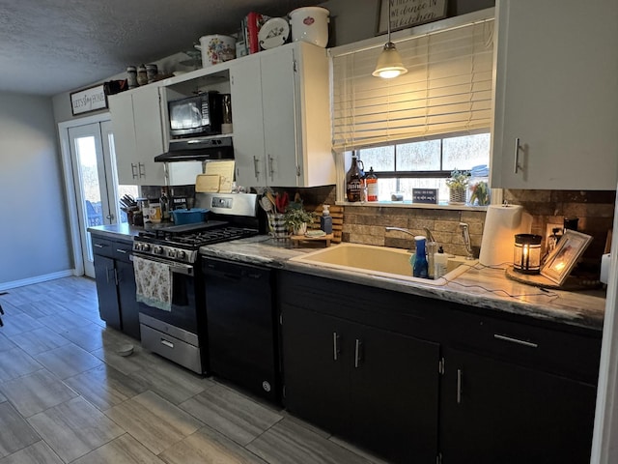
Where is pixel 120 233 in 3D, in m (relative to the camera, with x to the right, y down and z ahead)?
(-1.53, 0.01, 3.25)

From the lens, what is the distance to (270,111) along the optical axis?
2498 millimetres

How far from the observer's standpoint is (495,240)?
1.86 meters

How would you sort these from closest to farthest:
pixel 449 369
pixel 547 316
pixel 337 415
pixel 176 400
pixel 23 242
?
pixel 547 316 < pixel 449 369 < pixel 337 415 < pixel 176 400 < pixel 23 242

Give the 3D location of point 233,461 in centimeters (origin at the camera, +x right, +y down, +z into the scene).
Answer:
(-38, 114, 199)

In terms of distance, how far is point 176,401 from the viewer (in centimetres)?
250

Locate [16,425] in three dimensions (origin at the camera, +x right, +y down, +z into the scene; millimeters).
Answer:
(-1698, 1125, 2326)

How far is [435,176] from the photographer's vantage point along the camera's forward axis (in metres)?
2.38

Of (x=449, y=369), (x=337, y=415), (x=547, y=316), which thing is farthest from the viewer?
(x=337, y=415)

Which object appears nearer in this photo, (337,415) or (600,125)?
(600,125)

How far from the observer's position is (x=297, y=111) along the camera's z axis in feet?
7.78

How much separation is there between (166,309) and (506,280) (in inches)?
84.0

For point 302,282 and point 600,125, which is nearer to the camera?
point 600,125

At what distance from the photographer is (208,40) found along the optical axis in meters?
2.80

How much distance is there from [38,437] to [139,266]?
1164 mm

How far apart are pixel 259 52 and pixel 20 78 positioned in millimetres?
3254

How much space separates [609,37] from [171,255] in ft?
8.16

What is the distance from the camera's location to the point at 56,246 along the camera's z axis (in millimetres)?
5379

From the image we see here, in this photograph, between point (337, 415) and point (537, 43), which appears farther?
point (337, 415)

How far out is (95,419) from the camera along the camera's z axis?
236cm

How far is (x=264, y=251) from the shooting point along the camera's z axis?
7.83 feet

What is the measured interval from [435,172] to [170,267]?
181cm

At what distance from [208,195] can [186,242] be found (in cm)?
83
